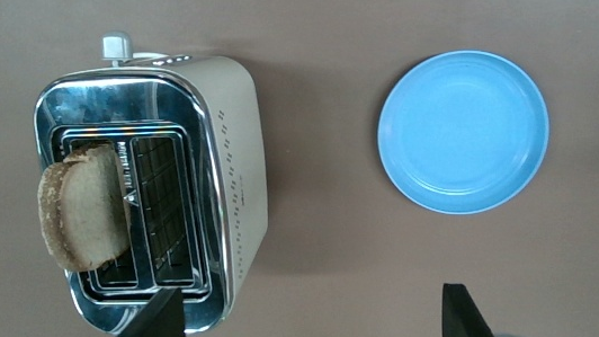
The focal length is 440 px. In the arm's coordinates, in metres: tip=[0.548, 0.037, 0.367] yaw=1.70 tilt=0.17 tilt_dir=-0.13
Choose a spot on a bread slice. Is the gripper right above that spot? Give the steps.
Bread slice: at (83, 213)
Where the gripper would land: (348, 101)
Error right in the picture ≈ -0.207 m
Error up in the picture ≈ -0.047 m
Picture right, in the arm's axes = (cos(yaw), sin(yaw)) = (cos(1.70), sin(1.70)) = (-0.129, 0.992)
Picture up, in the arm's axes = (-sin(yaw), cos(yaw)) = (-0.992, -0.129)
Move = error right × picture right + error up × picture up = -0.207 × (-0.129, 0.992) + (-0.047) × (-0.992, -0.129) = (0.073, -0.199) m
Goal = tip + move = (0.548, 0.037) + (0.073, -0.199) = (0.621, -0.162) m
Distance to move = √(0.073² + (-0.199)²) = 0.212 m
Lined up (within 0.02 m)? 0.212 ≥ 0.02, so no
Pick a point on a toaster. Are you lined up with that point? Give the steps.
Toaster: at (178, 117)
Where the gripper would land: (348, 101)
Error right in the picture ≈ -0.131 m
Error up in the picture ≈ 0.025 m (measured parallel to the ground, though from here the point appears below the landing spot)
Picture right, in the arm's axes = (cos(yaw), sin(yaw)) = (cos(1.70), sin(1.70)) = (-0.129, 0.992)
Picture up, in the arm's axes = (-sin(yaw), cos(yaw)) = (-0.992, -0.129)
Move = error right × picture right + error up × picture up = -0.131 × (-0.129, 0.992) + 0.025 × (-0.992, -0.129) = (-0.008, -0.133) m
Goal = tip + move = (0.548, 0.037) + (-0.008, -0.133) = (0.540, -0.096) m
Distance to move = √((-0.008)² + (-0.133)²) = 0.133 m
Lined up (within 0.02 m)? 0.133 ≥ 0.02, so no
